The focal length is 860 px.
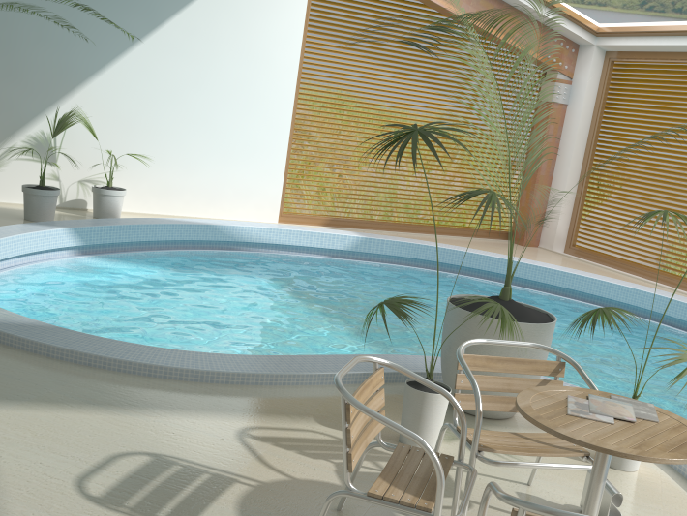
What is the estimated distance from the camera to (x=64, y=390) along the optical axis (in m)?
4.56

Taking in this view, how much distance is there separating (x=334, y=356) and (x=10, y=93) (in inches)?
247

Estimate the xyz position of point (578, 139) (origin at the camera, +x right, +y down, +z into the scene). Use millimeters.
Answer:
(3470, -1741, 13003)

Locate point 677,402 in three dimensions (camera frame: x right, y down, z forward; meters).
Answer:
(2.73, 1.18, 7.10)

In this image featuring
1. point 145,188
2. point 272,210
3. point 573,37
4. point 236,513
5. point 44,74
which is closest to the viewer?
point 236,513

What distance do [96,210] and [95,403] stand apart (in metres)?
6.09

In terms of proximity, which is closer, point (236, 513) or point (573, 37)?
point (236, 513)

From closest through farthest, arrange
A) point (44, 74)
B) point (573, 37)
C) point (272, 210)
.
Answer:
point (44, 74) → point (272, 210) → point (573, 37)

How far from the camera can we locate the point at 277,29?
36.8 ft

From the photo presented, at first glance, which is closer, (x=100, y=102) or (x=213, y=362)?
(x=213, y=362)

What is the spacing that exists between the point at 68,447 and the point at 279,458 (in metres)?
1.00

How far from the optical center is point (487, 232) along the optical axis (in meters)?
13.7

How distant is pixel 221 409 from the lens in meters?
4.65

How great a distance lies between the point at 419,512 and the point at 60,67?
28.2 feet

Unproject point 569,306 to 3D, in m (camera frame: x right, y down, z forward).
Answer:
(2.73, 0.59, 10.51)

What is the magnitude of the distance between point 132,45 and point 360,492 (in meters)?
8.54

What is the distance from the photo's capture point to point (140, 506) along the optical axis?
3.43m

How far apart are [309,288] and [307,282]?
289 millimetres

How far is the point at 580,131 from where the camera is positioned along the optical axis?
511 inches

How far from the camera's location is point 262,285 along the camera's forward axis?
9111 millimetres

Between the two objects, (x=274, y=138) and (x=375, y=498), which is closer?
(x=375, y=498)

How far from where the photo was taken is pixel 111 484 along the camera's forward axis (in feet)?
11.8

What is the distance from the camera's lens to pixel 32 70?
9999mm
